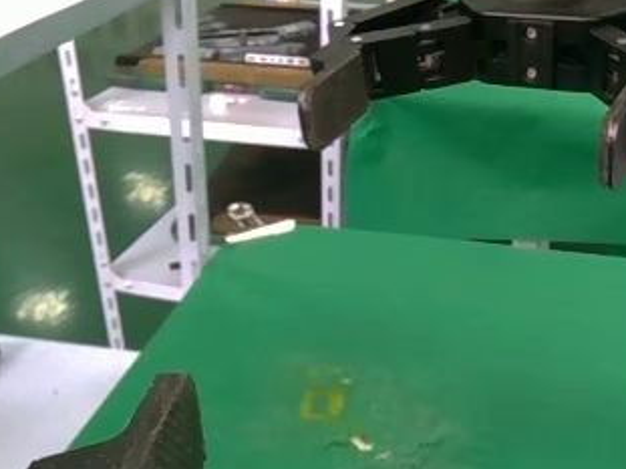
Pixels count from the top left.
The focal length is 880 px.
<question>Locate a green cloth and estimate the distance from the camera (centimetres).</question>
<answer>column 506, row 431, 59.5 centimetres</answer>
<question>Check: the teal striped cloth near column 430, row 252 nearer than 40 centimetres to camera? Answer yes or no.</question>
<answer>not visible</answer>
